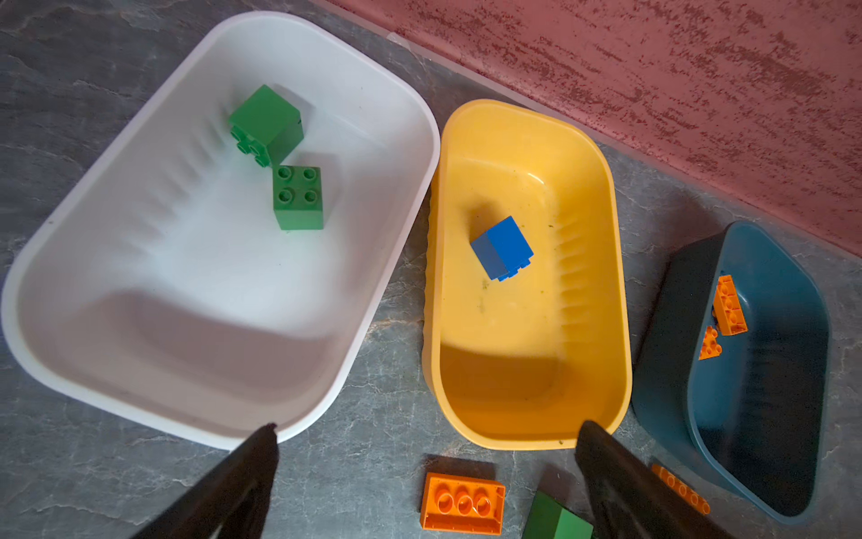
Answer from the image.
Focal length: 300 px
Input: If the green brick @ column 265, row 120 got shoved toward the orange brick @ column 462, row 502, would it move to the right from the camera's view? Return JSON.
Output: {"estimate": "yes"}
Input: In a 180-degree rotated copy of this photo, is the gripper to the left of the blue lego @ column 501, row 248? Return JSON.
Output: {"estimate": "no"}
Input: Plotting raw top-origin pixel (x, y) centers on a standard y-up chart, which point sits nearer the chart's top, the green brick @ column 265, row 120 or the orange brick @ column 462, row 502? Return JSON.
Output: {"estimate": "the orange brick"}
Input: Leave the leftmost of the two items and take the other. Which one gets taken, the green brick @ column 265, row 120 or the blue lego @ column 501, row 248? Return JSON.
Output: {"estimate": "the blue lego"}
